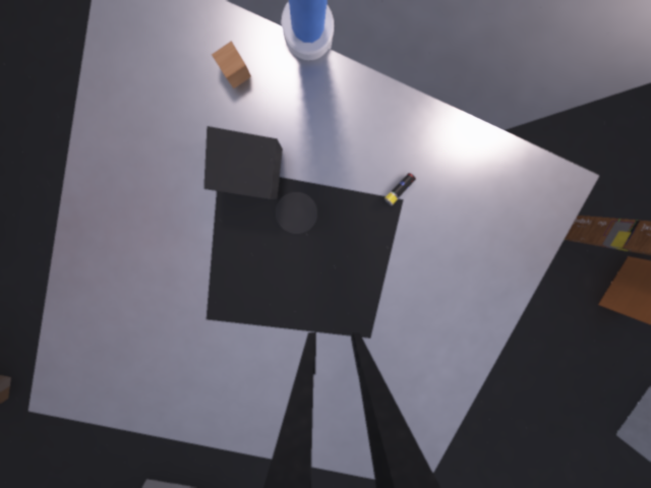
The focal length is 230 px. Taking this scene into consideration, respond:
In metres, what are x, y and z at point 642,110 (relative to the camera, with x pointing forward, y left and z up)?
(1.154, -1.565, 0.660)

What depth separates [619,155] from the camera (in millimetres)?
1193

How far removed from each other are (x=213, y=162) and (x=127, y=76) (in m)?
0.241

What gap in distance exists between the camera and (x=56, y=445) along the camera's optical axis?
1.302 meters

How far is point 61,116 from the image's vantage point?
976mm

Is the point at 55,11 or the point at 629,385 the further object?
the point at 629,385

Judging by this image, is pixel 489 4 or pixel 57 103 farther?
pixel 57 103

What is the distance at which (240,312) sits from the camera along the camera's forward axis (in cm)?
52.0

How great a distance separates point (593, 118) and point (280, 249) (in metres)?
1.672

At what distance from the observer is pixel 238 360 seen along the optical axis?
21.48 inches

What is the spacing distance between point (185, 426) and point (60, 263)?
1.514 ft

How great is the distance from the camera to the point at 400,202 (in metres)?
0.495

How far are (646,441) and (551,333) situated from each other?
996mm

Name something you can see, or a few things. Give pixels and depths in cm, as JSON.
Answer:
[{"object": "block", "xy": [232, 64], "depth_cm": 38.6}, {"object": "battery", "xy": [400, 188], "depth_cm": 46.9}, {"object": "box", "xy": [242, 163], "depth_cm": 37.5}]

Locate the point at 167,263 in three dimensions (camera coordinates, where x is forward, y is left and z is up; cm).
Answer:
(48.6, 32.9, -4.1)

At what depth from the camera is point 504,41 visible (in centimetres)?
52.2

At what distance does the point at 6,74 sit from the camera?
0.932 metres

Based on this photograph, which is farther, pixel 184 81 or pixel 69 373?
pixel 69 373
